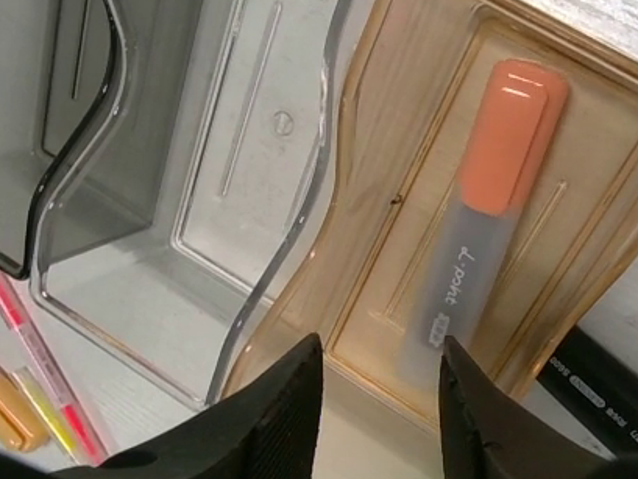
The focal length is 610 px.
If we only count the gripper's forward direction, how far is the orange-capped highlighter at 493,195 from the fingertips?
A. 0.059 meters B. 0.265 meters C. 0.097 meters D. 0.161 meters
A.
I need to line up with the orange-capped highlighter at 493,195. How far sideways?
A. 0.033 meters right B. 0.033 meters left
A.
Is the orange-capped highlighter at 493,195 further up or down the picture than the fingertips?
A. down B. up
B.
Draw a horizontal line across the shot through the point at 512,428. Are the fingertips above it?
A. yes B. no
A.
